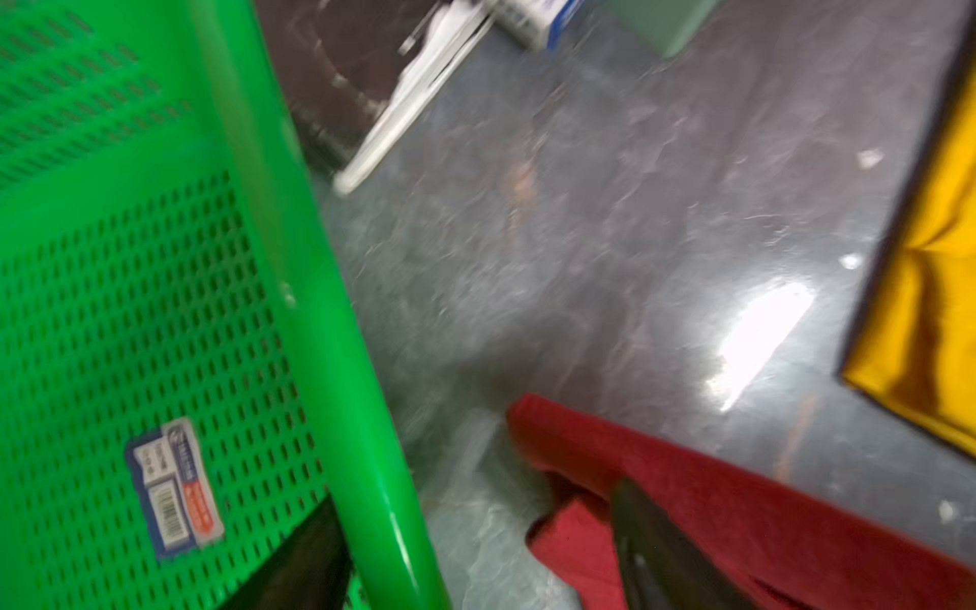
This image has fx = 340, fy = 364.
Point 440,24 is 2.0 cm above the floor.
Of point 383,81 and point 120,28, point 383,81 is lower.
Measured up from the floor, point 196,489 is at 1.8 cm.
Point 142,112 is 3.5 cm above the floor.
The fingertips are 7.0 cm off the floor.
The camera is 16.8 cm above the floor.
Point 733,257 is 0.0 cm above the floor.
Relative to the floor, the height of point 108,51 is 5.5 cm.
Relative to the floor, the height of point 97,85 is 4.7 cm.
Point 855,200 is 0.0 cm above the floor.
